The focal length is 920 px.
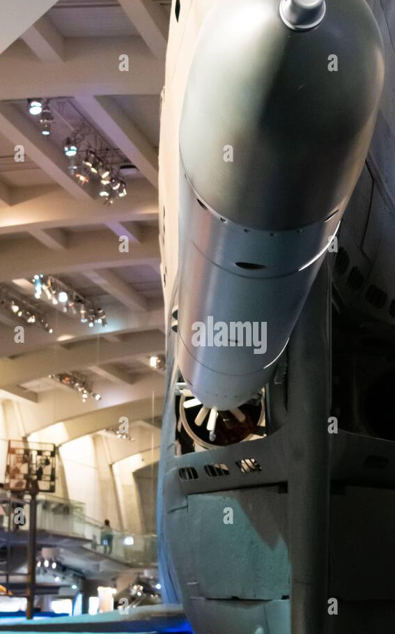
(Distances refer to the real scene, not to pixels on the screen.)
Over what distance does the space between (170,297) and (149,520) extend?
29605mm

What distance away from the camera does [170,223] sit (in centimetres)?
742

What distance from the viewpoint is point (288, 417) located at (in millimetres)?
5863

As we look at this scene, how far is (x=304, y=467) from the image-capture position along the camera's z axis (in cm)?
581

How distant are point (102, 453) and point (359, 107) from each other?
125 feet

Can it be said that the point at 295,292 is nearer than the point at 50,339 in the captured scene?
Yes

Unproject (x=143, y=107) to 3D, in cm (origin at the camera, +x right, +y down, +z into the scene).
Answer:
(-100, -386, 1729)

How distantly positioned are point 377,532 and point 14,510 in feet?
82.3

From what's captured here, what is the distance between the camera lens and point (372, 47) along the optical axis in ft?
10.5

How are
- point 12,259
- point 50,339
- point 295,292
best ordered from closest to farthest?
point 295,292 → point 12,259 → point 50,339

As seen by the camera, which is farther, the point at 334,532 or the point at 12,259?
the point at 12,259

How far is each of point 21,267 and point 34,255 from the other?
0.45m

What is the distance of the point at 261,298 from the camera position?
4.03m

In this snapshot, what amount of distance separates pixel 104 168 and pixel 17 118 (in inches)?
86.6

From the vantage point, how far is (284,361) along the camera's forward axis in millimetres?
5837

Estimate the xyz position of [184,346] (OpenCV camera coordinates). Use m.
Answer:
(-0.06, 0.15, 4.77)

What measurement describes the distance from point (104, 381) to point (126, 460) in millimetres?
6339

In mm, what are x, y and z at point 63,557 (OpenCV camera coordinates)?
(-5295, 9493, 36109)

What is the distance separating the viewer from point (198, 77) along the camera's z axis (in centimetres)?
332

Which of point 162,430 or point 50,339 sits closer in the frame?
point 162,430

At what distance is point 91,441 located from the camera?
132 feet

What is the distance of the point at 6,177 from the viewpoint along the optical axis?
2035cm

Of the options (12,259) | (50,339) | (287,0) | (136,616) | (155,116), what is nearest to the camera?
(287,0)
